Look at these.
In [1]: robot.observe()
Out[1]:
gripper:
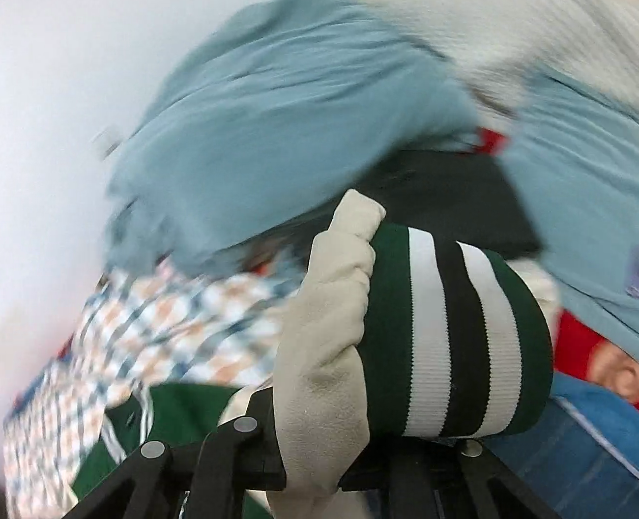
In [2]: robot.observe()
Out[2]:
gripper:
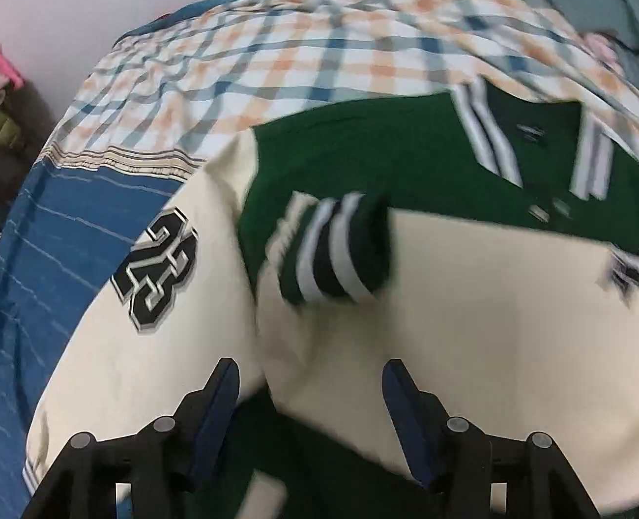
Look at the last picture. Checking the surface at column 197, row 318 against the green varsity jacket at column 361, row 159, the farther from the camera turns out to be the green varsity jacket at column 361, row 159.
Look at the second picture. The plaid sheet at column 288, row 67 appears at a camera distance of 0.23 m.
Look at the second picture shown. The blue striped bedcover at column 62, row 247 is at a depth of 0.20 m.
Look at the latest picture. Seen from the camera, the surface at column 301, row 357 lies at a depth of 0.12 m.
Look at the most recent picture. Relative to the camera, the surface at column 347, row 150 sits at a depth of 0.16 m.
